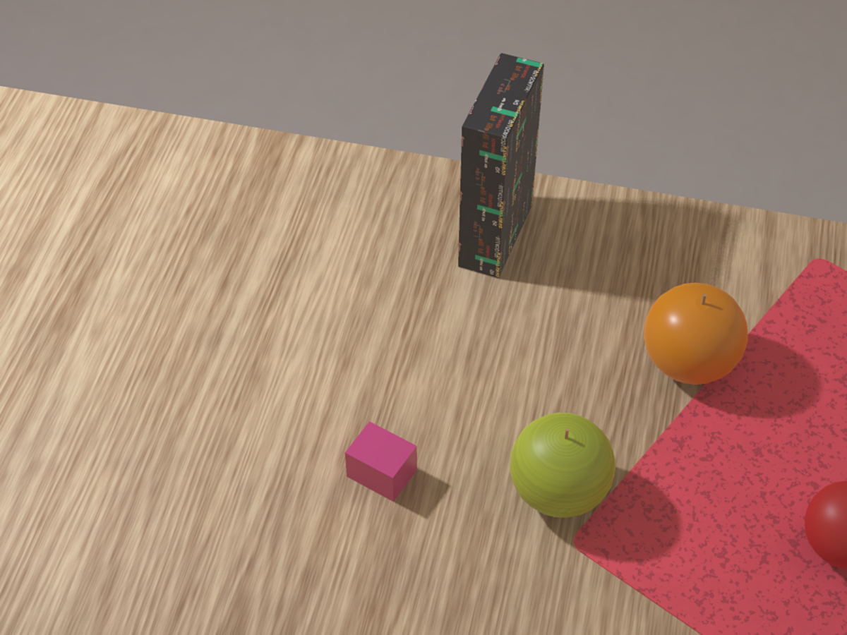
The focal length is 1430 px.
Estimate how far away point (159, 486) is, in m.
1.077
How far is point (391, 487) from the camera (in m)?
1.054
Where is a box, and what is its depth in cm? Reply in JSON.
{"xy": [499, 164], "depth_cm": 110.2}
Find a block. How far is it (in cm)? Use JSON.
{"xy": [381, 461], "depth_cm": 105.2}
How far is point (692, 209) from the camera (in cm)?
125.7
